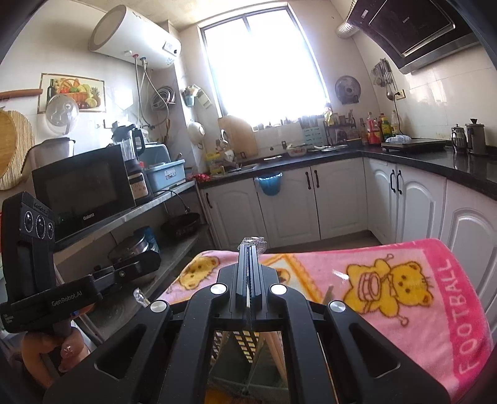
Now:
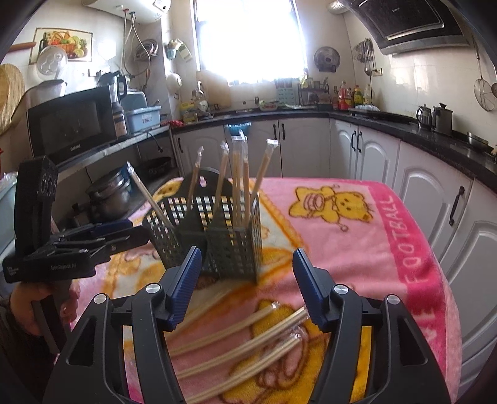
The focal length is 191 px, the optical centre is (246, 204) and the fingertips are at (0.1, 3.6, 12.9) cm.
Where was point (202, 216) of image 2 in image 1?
[243, 349]
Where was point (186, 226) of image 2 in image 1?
[226, 368]
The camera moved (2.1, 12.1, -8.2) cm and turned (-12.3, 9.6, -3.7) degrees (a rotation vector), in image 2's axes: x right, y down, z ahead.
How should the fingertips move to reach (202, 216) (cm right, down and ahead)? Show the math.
In image 1: (243, 349)
Lens distortion: too large to triangulate
Depth ≈ 32.6 cm
Right of the camera ≈ -7.8 cm
Down from the camera ≈ 2.1 cm
From the fingertips = (right, down, depth) - fingertips = (-7.8, 2.1, 32.6) - (0.1, 3.6, 12.9) = (-7.9, -1.5, 19.7) cm
Between the fingers? no
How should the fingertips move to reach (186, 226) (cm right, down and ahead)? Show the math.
In image 1: (226, 368)
Lens distortion: too large to triangulate
Depth ≈ 28.6 cm
Right of the camera ≈ -9.3 cm
Down from the camera ≈ 3.5 cm
From the fingertips = (right, down, depth) - fingertips = (-9.3, 3.5, 28.6) - (0.1, 3.6, 12.9) = (-9.4, -0.1, 15.7) cm
Between the fingers? no
